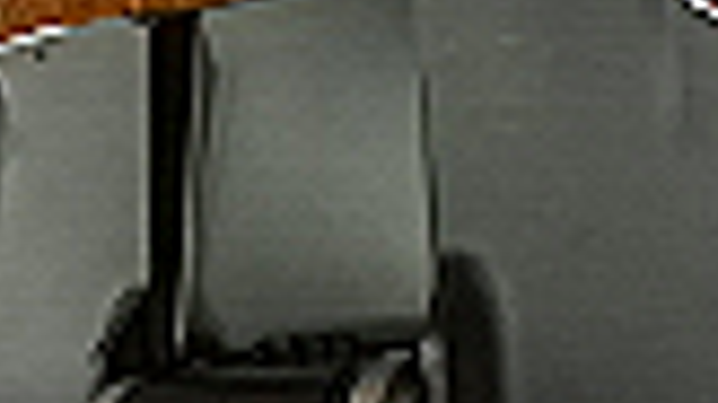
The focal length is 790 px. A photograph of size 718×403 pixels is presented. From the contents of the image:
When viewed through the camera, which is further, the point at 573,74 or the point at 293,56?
the point at 293,56

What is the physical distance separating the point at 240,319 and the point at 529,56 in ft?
0.78

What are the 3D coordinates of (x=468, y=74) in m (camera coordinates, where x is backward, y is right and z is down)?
(-0.424, 0.060, -0.069)

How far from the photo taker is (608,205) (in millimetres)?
388

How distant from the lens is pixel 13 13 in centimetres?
91.2

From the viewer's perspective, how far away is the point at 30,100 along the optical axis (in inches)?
21.77

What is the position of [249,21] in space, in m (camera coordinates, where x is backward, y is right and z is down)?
(-0.535, -0.073, -0.122)

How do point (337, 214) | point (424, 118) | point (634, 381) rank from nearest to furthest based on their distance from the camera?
point (634, 381), point (424, 118), point (337, 214)

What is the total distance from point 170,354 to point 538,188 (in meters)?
0.25

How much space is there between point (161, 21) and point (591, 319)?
1.127 ft

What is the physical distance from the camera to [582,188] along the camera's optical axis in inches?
15.51

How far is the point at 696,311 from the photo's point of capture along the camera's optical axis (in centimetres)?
36.8

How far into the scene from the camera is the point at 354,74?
498mm

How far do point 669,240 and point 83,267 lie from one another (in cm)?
35.7

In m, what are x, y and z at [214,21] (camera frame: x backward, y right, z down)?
(-0.545, -0.098, -0.123)

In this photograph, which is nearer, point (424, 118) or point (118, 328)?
point (424, 118)

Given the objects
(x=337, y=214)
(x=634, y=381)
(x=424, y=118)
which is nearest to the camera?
(x=634, y=381)

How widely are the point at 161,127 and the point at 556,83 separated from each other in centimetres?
26.0

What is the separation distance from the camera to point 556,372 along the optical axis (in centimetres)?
38.7

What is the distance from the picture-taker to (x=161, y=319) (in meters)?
0.51

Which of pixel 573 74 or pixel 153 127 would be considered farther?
pixel 153 127

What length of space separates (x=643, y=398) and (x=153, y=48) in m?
0.37

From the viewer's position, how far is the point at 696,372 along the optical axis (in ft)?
1.20
